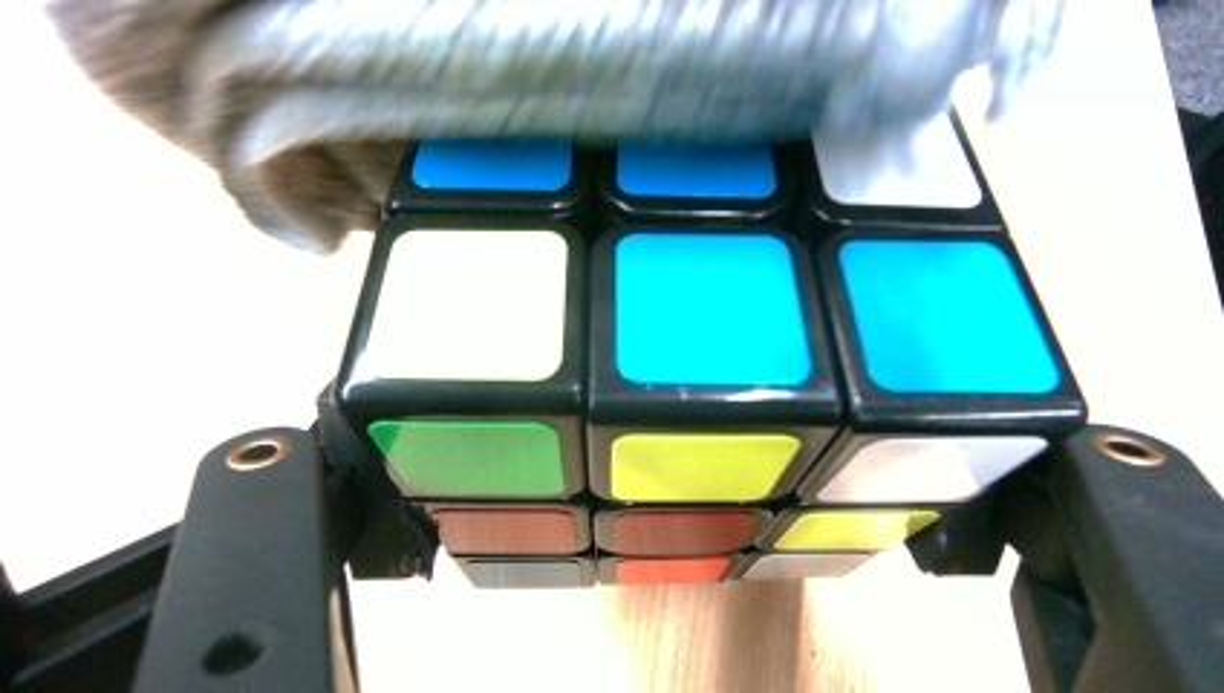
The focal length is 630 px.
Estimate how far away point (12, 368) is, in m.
0.160
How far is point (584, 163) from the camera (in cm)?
7.3
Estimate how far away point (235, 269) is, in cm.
16.6
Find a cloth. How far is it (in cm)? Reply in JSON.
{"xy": [290, 88], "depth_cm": 7.6}
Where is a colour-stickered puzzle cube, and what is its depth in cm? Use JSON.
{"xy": [711, 397], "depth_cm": 5.9}
